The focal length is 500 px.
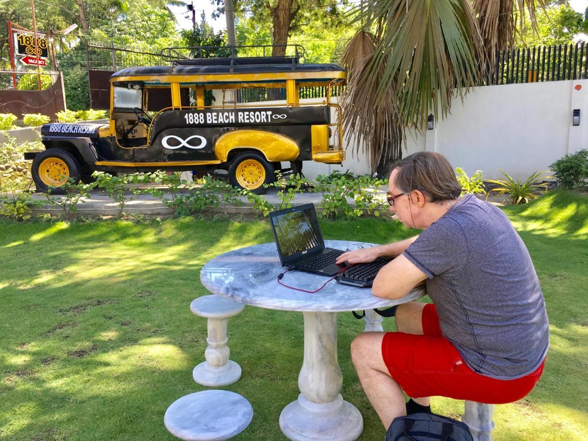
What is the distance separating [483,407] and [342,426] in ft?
2.46

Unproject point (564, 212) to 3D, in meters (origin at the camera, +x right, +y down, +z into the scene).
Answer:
(3.74, -0.11, 6.86)

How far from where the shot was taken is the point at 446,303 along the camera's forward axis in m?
2.00

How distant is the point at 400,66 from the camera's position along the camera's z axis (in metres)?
6.52

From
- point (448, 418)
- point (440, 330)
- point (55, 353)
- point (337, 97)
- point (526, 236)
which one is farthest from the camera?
point (337, 97)

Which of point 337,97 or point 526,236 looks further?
point 337,97

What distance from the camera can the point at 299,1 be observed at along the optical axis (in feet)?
43.4

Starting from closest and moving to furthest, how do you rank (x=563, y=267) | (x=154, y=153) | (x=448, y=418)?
(x=448, y=418) → (x=563, y=267) → (x=154, y=153)

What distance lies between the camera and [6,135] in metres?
9.55

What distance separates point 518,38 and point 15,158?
11.8m

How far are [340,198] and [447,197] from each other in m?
4.18

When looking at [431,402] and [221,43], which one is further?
[221,43]

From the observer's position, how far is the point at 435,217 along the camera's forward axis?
213 cm

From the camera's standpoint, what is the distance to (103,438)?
2.52 metres

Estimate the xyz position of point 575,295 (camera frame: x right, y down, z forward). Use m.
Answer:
(2.47, 0.66, 4.34)

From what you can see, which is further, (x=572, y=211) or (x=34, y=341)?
(x=572, y=211)

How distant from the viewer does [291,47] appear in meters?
28.3

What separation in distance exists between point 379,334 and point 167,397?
1.43m

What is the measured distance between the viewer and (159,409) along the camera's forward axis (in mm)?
2777

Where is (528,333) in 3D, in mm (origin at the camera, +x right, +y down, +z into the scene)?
(913, 439, 1929)

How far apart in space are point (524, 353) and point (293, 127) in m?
5.99

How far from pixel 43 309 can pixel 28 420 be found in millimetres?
1693

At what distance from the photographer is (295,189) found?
6430 millimetres
